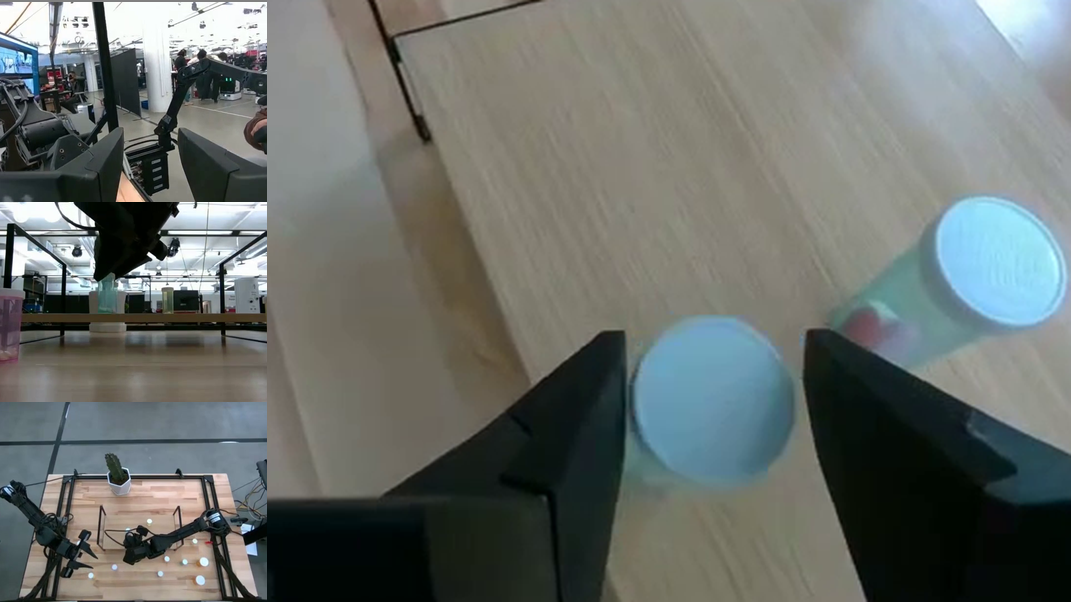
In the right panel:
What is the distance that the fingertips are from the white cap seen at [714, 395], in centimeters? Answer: about 1.2 centimeters
